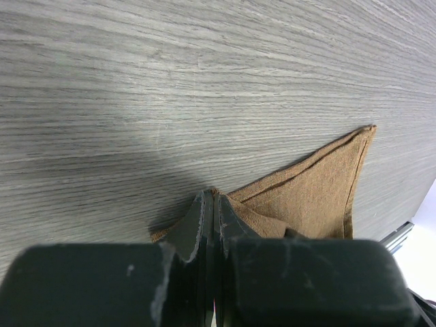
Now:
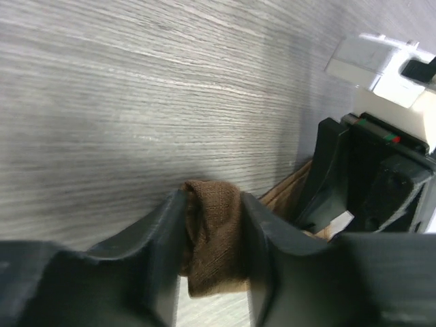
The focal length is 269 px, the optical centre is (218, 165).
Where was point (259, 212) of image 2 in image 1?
on the gripper
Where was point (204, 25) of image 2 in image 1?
[184, 103]
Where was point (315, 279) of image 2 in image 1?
on the gripper
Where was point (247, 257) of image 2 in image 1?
on the gripper
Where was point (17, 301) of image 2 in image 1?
on the gripper
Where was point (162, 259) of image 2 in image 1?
on the gripper
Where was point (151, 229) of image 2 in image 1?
on the gripper
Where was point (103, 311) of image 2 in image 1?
on the gripper
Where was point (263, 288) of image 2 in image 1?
on the gripper
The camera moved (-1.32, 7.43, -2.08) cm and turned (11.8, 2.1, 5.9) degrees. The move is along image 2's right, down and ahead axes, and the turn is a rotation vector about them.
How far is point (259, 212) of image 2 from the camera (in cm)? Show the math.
Match in image 1: it moves with the camera, so can't triangulate
Depth by eye ~ 10.8 cm
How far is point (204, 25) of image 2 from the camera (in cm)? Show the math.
Match in image 1: (184, 103)
Lens distortion: small
Corrected for the turn = (184, 103) rotated by (-11.8, -2.1, -5.9) degrees = (172, 163)
Shift in y = 163 - 25 = 138 px
Pixels from centre = 163 - 165 = -2 px
Depth = (focal length * move down - pixels from centre * move ahead) / shift = (269 * 7.43 - (-2) * (-2.08)) / 138 = (1998.67 - 4.16) / 138 = 1994.51 / 138 = 14.5 cm
